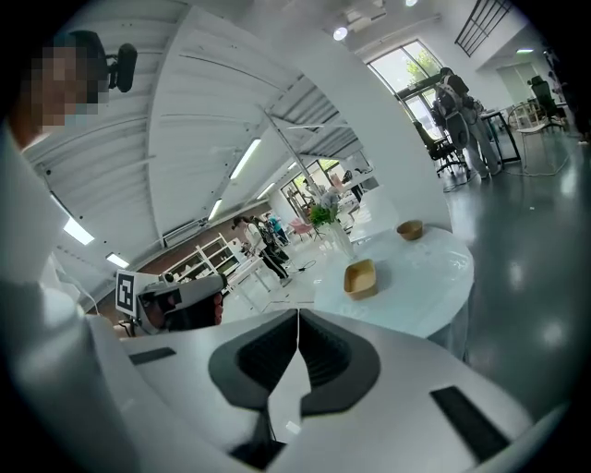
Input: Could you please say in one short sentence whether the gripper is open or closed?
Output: The gripper looks closed, with its fingertips meeting.
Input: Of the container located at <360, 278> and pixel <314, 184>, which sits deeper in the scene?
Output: I'd go with pixel <314, 184>.
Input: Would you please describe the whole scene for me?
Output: This is a tilted fisheye view of a bright, white indoor workspace, with a dark-tipped gripper in the foreground. A white table ahead holds two tan containers, with a green plant near it. Several people, desks and chairs are visible in the background, along with large windows and ceiling lights.
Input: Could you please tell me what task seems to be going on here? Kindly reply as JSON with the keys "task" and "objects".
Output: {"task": "apparently preparing to handle the containers on a white table with a gripper", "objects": ["round tan bowl", "rectangular tan container"]}
